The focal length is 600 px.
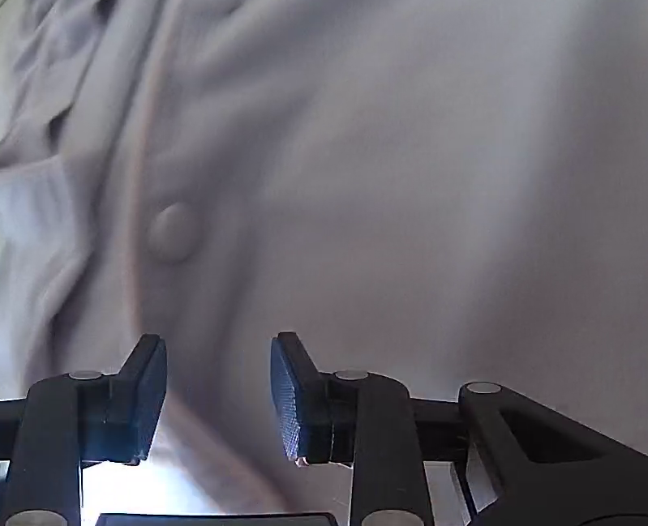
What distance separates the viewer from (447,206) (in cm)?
19.7

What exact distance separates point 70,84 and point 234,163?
9.39 inches

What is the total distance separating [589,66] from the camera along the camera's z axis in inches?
6.64

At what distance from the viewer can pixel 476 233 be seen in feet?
0.617

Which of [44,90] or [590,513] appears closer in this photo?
[590,513]

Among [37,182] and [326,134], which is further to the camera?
[37,182]

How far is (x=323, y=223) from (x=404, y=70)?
6.6 centimetres

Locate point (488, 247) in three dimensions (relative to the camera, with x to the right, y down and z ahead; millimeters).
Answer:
(52, -4, 184)

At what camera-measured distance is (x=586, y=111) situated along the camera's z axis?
0.550 ft

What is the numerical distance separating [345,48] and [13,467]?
21.4 cm

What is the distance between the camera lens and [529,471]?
71 millimetres

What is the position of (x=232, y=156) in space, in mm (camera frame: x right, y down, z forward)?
(-40, -47, 260)

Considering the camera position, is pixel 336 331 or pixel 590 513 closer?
pixel 590 513

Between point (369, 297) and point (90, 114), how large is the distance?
0.268 meters

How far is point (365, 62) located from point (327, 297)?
9.4 cm

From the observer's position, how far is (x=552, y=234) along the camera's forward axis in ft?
0.560

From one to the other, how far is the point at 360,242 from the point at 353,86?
0.064 m

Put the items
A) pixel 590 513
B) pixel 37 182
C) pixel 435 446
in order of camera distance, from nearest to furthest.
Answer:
pixel 590 513, pixel 435 446, pixel 37 182

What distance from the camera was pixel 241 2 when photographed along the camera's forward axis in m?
0.271

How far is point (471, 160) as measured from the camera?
19.4cm

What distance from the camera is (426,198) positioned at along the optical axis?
8.00 inches

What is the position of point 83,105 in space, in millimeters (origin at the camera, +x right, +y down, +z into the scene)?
(-169, -111, 393)

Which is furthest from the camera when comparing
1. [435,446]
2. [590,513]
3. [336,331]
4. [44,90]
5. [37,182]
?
[44,90]
